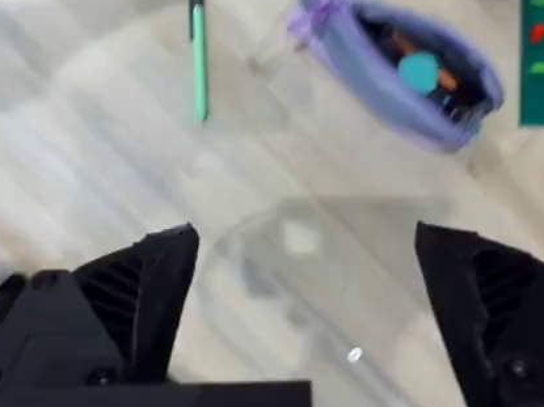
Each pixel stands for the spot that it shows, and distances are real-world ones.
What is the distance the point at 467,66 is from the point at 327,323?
29.3 centimetres

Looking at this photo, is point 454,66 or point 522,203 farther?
point 522,203

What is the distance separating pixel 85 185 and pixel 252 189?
0.17 metres

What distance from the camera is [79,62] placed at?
499 mm

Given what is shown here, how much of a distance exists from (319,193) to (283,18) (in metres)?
0.18

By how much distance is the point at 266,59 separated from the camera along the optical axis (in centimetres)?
49.5

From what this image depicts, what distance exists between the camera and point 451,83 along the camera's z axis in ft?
1.52

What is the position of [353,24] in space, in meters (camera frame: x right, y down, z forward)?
(0.068, -0.149, 0.394)

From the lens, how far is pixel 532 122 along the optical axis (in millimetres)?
490

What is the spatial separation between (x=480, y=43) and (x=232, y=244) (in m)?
0.34

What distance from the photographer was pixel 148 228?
50.8 cm

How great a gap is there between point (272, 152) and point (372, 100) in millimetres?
117

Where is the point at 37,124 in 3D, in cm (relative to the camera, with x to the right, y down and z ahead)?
(-23.8, -8.0, 50.4)

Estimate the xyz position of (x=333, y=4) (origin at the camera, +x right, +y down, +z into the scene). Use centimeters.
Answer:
(5.2, -16.6, 39.6)

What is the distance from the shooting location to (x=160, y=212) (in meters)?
0.51

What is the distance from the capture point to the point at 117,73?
49.9 centimetres

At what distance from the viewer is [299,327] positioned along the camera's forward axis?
51.1 cm

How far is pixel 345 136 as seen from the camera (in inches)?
19.60

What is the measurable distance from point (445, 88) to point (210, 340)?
355 mm

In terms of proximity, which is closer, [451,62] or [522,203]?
[451,62]
